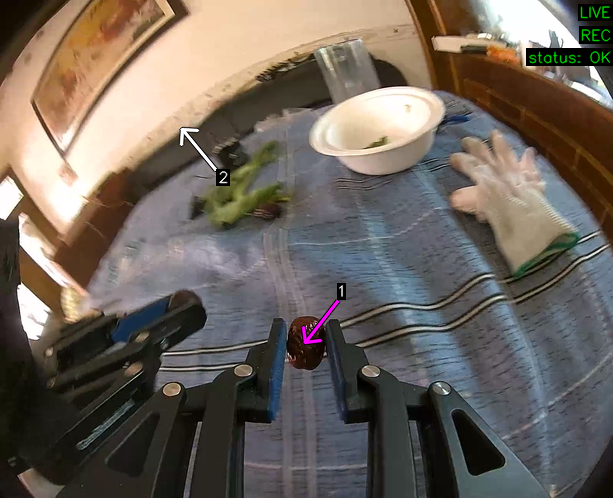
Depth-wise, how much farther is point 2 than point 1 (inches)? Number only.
40.8
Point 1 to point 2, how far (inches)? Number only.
61.1
